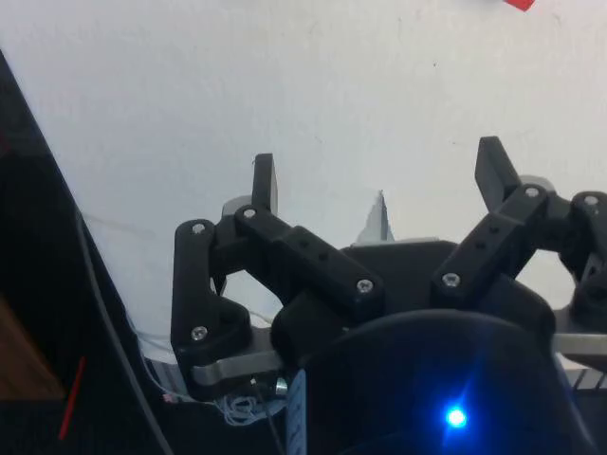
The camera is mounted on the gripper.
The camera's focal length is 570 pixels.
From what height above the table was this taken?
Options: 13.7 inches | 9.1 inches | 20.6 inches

20.6 inches

